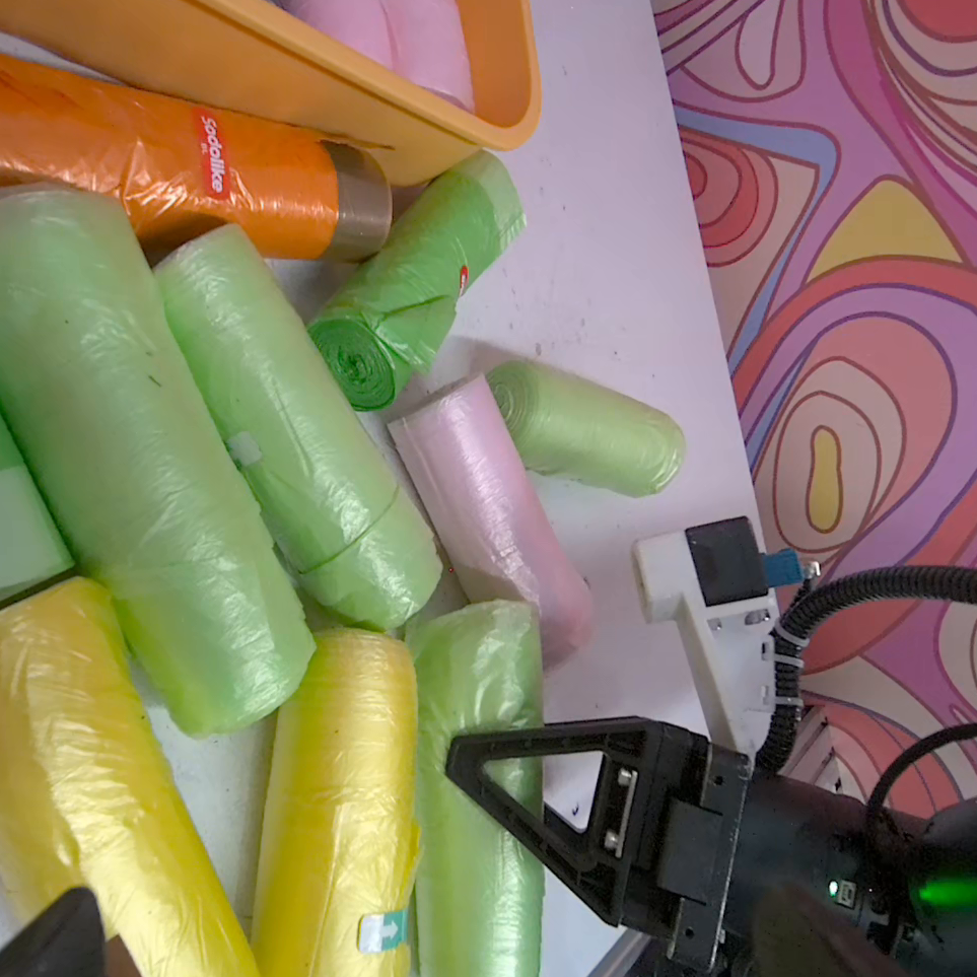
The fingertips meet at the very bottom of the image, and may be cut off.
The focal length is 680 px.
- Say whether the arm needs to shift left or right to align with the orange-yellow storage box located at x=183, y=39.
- Left, judging by the image.
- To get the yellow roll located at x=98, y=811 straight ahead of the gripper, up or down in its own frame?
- Go down.
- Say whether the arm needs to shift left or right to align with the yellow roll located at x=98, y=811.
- Left, judging by the image.
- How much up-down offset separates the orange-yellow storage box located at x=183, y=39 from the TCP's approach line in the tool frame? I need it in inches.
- Roughly 4.8 inches up.
